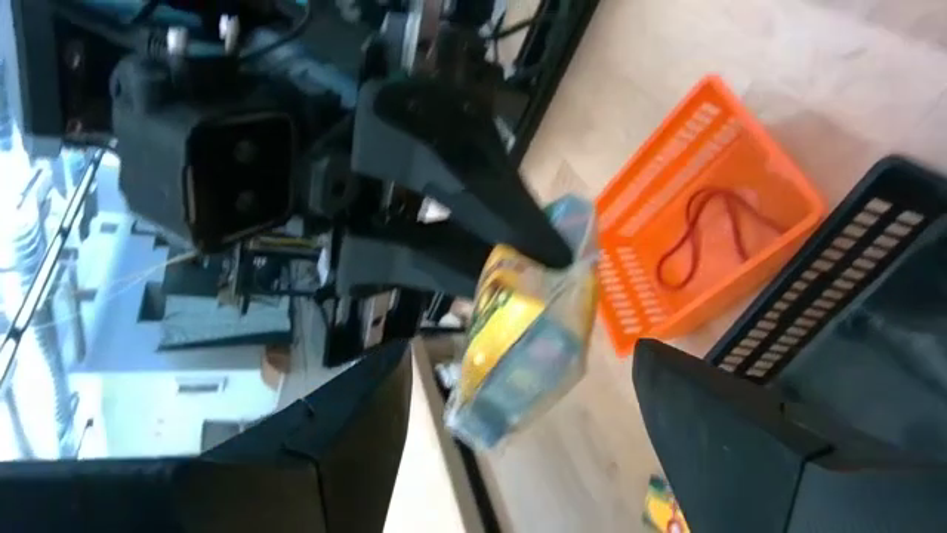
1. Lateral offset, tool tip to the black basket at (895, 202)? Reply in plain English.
Laterally, the black basket at (895, 202) lies away from the gripper tips by 0.178 meters to the right.
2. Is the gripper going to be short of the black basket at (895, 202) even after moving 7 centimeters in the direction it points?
yep
